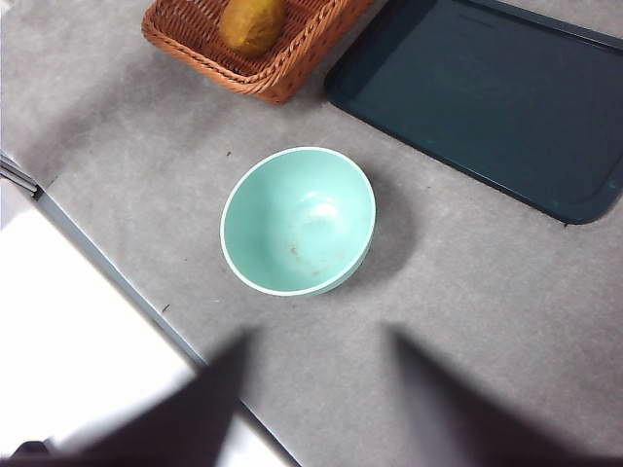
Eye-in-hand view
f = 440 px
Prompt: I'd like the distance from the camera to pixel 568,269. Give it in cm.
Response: 31.3 centimetres

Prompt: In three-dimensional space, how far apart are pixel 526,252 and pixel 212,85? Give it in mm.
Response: 354 millimetres

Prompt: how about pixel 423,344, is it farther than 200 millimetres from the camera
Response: Yes

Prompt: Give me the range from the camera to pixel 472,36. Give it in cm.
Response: 40.5 centimetres

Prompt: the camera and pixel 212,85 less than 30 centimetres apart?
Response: No

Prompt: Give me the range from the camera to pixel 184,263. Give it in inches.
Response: 15.8 inches

